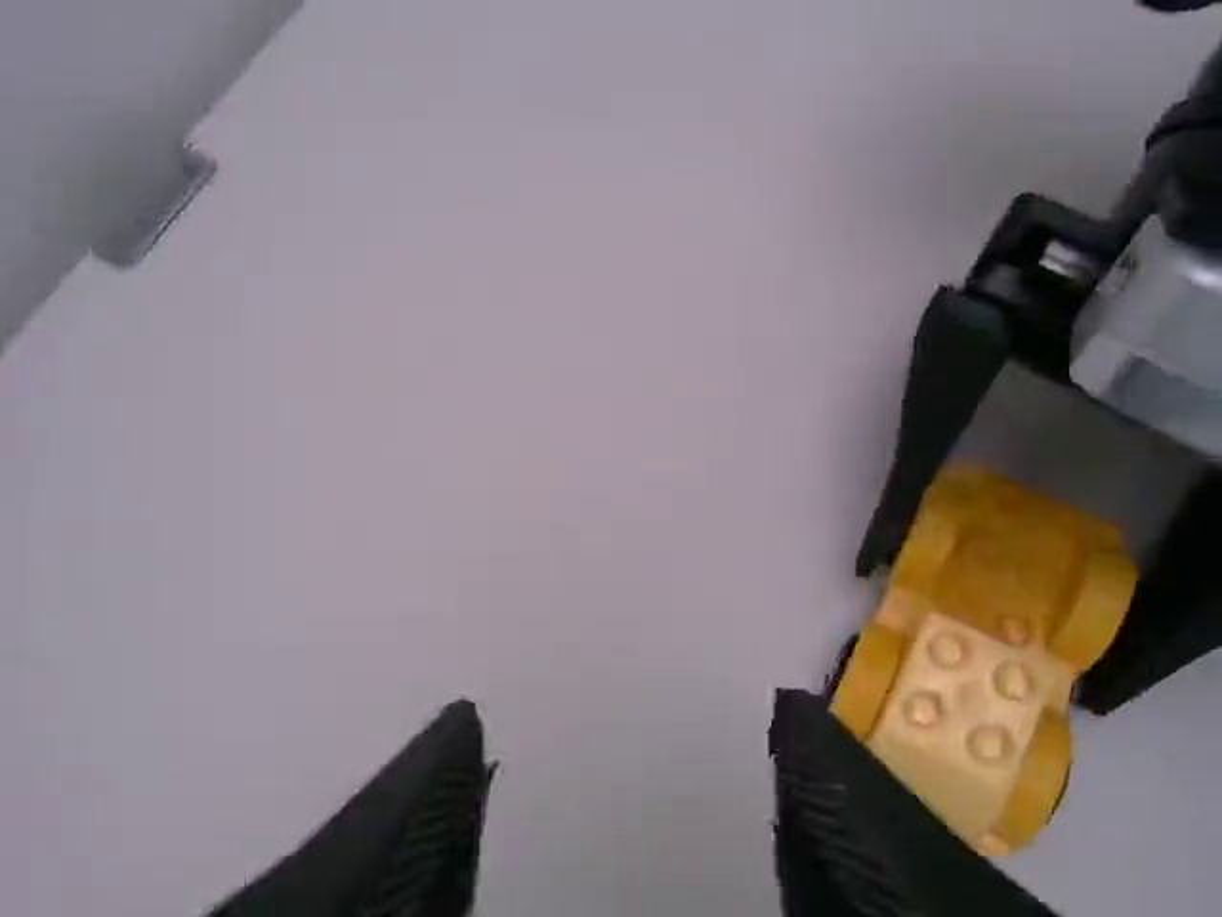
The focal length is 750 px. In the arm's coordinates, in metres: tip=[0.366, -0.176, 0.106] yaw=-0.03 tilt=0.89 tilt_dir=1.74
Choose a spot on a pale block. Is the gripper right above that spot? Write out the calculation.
Pale block: at (965, 705)
Spot straight below the gripper: (740, 765)
Error right in the image: about 0.059 m
Error up in the image: about 0.012 m
Image right, in the arm's axes = (cos(yaw), sin(yaw)) = (cos(-0.03), sin(-0.03)) = (1.000, -0.030)
Image up, in the arm's axes = (-sin(yaw), cos(yaw)) = (0.030, 1.000)
Move = error right * image right + error up * image up = 0.059 * (1.000, -0.030) + 0.012 * (0.030, 1.000) = (0.059, 0.010) m
New position = tip + move = (0.366, -0.176) + (0.059, 0.010) = (0.425, -0.166) m
Length of the move = sqrt(0.059^2 + 0.010^2) = 0.060 m
Lined up (within 0.02 m)? 0.060 >= 0.02, so no
